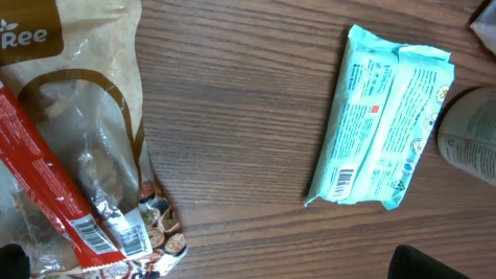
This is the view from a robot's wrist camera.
Swiping the jar toward the gripper: left or right, from the camera's view?
left
Which way would a fan aimed from the jar at the teal packet located at (397, 75) push the air, left or right as seen by the camera?
left
Scanning this image left to right, as in English, would you reach the teal packet located at (397, 75) after or before the centre?
after
